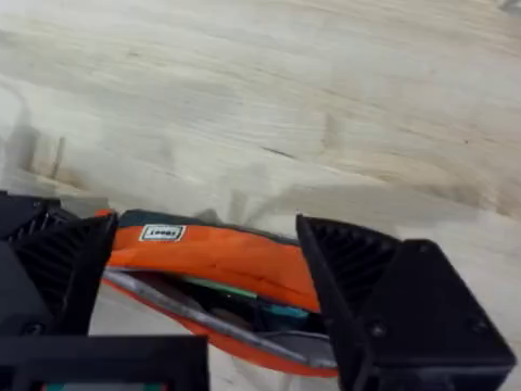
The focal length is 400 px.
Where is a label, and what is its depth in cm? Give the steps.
Position in the image: (166, 232)
Edges: (141, 232), (183, 232)
Size in the image = 183 - 141 = 42 px
Real size ≈ 3.7 cm
Distance from the camera = focal length * real size / size in the image = 400 * 3.7 / 42 = 35.2 cm
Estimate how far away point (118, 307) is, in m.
0.38
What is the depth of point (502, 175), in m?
0.33
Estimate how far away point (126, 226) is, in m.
0.35
